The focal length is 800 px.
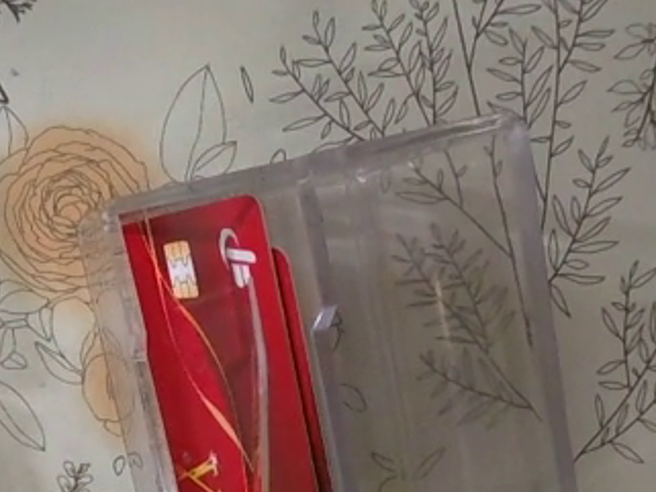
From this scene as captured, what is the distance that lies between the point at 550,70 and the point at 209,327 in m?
0.097

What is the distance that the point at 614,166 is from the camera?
18.3 cm

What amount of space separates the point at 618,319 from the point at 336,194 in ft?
0.228

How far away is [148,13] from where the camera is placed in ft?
0.584

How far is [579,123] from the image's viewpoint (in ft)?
0.599

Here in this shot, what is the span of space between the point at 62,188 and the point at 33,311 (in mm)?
29

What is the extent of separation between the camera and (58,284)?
179mm

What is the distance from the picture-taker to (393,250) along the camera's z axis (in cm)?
18.1

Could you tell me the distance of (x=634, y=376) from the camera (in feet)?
0.609

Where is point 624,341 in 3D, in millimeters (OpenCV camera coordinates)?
(67, 22, 185)

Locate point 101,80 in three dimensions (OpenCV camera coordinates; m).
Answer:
(-0.050, -0.037, 0.178)

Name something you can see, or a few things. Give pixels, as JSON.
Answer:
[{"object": "clear plastic box", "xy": [458, 399]}]

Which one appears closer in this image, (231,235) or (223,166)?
(231,235)

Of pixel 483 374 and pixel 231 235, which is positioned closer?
pixel 231 235

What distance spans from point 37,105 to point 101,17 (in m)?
0.024

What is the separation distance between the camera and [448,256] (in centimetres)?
18.2

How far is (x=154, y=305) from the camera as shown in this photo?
137 mm
